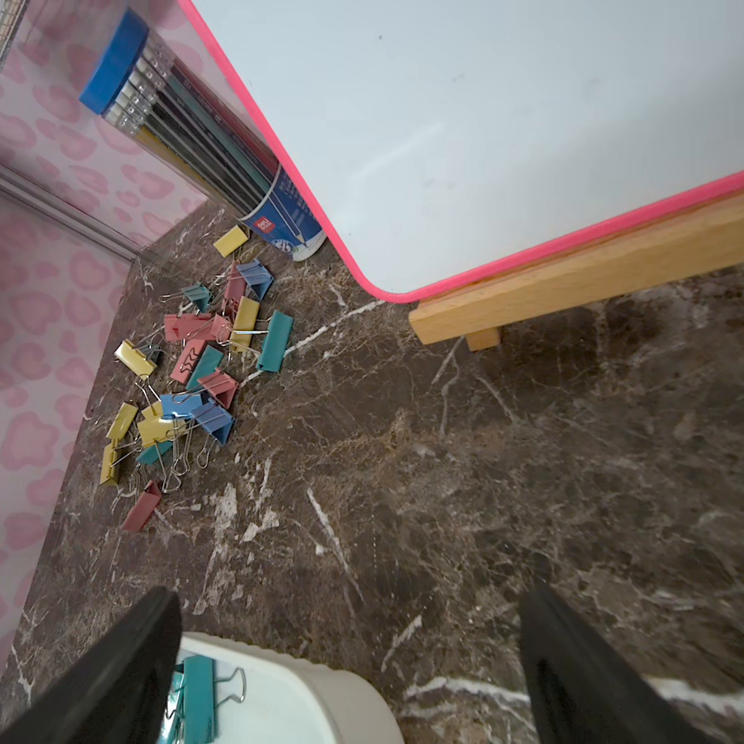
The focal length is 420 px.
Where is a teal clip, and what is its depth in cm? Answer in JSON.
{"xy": [282, 321], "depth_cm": 38.9}
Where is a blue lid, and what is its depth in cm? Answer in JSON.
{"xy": [117, 63], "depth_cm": 26.6}
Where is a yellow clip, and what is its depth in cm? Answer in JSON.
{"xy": [129, 354], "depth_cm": 54.6}
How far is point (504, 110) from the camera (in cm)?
15.8
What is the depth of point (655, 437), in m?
0.183
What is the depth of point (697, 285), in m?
0.190
